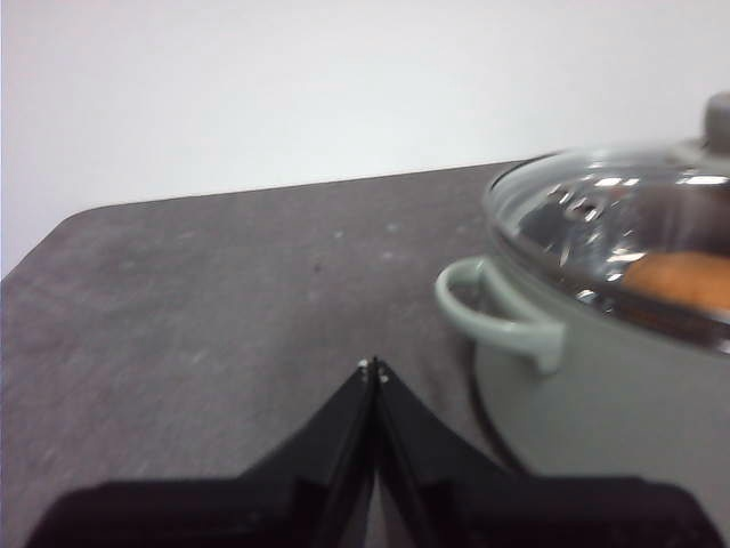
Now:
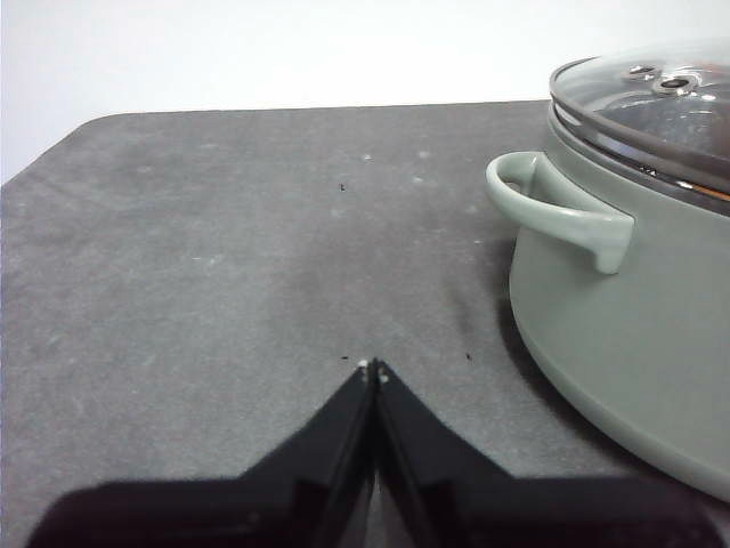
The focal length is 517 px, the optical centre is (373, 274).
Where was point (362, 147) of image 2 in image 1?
[334, 225]
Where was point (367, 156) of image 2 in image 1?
[339, 234]
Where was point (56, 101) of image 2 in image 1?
[37, 199]
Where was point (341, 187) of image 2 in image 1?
[316, 269]
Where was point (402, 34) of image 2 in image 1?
[364, 114]
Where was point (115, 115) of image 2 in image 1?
[96, 208]
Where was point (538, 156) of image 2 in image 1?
[484, 260]
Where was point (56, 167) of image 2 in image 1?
[41, 268]
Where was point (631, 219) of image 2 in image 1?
[562, 325]
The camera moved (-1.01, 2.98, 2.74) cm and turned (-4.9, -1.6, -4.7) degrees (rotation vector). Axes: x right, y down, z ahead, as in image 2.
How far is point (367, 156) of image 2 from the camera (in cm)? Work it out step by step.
Match in image 1: (339, 234)
Lens distortion: small
Corrected for the turn = (339, 234) rotated by (4.9, 1.6, 4.7) degrees = (358, 187)
Shift in y = 187 - 156 = 31 px
Pixels from centre = 187 - 274 = -87 px
Depth = (focal length · move down - pixels from centre · move ahead) / shift = (517 · 2.98 - (-87) · 2.74) / 31 = (1540.66 - (-238.38)) / 31 = 1779.04 / 31 = 57.4 cm
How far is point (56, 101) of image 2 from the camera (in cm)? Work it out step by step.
Match in image 1: (37, 199)
Lens distortion: small
Corrected for the turn = (37, 199) rotated by (4.9, 1.6, 4.7) degrees = (60, 128)
Shift in y = 128 - 101 = 27 px
Pixels from centre = 128 - 274 = -146 px
Depth = (focal length · move down - pixels from centre · move ahead) / shift = (517 · 2.98 - (-146) · 2.74) / 27 = (1540.66 - (-400.04)) / 27 = 1940.7 / 27 = 71.9 cm
